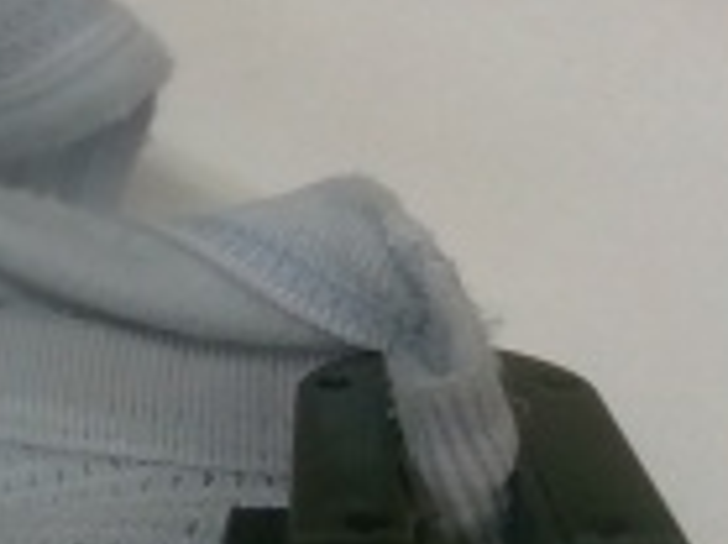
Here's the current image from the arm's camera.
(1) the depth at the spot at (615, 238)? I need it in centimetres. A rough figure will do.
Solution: 27
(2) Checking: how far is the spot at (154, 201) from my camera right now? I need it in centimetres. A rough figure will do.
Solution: 26
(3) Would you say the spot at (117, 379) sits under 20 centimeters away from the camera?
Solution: yes
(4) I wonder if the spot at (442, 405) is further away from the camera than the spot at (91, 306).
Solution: no
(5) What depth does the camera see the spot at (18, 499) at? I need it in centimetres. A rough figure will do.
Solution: 14
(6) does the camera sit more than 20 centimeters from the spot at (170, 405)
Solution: no
